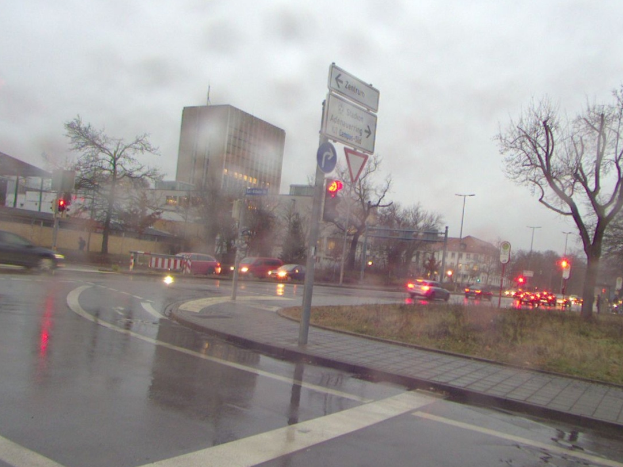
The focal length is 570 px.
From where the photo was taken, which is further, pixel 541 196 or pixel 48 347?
pixel 541 196

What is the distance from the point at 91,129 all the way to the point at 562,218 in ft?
144

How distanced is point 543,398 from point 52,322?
8.55 m

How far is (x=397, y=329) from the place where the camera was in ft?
45.4

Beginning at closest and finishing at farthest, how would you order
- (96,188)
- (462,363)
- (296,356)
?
(296,356), (462,363), (96,188)

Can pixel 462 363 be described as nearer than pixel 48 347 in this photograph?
No

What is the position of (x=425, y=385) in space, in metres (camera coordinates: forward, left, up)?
(8.61, -1.77, -2.27)

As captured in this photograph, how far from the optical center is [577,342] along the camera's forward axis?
43.4 feet

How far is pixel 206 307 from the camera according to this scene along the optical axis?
1600 cm

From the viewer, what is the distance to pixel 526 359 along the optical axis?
11.2 metres

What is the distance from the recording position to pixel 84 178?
53.8 meters

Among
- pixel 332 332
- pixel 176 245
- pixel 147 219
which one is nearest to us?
pixel 332 332

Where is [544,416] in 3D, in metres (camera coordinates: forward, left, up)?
(7.60, -3.23, -2.44)

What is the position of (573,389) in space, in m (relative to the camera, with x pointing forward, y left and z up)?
(9.13, -4.34, -2.49)

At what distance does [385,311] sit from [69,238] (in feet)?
174

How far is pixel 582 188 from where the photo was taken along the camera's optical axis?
23.7 meters

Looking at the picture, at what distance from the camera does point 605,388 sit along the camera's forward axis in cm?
951

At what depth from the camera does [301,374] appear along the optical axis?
861 cm

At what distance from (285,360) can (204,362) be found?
185 cm

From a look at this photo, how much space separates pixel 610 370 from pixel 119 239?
64082 millimetres

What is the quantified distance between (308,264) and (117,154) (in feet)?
104

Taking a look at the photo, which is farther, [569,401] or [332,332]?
[332,332]

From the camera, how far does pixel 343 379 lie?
8455mm
